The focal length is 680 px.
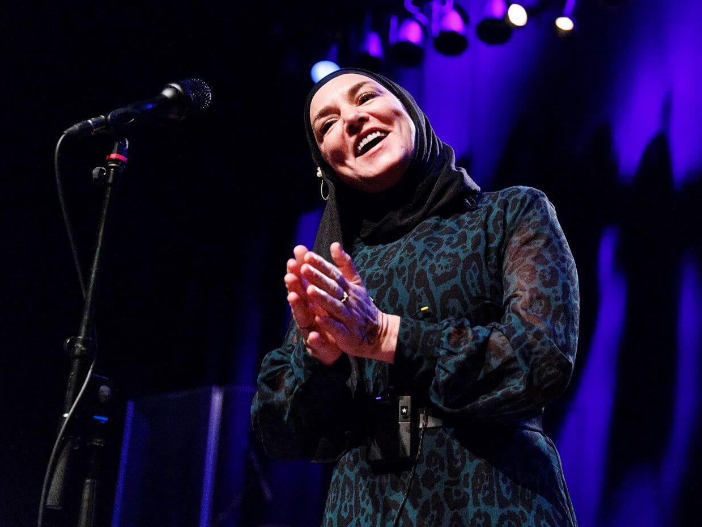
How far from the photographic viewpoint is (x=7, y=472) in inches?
117

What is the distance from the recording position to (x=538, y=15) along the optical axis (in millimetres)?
3391

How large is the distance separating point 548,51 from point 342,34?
1.26 metres

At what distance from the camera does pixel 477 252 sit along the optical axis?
131cm

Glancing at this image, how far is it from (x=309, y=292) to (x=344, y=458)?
1.46ft

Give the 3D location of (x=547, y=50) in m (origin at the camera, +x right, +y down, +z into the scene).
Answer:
(0.95, -1.03, 3.30)

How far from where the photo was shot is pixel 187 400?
12.0 ft

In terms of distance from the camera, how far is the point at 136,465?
11.7 feet

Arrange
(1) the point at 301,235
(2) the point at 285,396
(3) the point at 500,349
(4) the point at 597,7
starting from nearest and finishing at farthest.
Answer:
(3) the point at 500,349, (2) the point at 285,396, (4) the point at 597,7, (1) the point at 301,235

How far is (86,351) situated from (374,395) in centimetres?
68

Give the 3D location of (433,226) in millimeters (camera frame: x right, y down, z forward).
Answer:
(172, -77, 1431)

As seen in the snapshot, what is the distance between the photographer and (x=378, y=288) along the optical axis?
140cm

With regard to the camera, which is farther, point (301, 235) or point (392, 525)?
point (301, 235)

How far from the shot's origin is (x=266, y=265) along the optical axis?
405cm

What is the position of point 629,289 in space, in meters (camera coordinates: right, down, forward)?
(1.13, 0.10, 2.77)

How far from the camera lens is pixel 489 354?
43.2 inches

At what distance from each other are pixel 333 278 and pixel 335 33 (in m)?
3.25

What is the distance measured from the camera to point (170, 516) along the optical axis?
11.5ft

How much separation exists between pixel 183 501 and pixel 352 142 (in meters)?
2.57

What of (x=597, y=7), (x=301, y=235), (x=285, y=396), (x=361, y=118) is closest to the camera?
(x=285, y=396)

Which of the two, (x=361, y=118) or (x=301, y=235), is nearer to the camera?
(x=361, y=118)

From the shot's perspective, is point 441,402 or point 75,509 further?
point 75,509

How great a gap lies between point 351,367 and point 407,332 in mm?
211
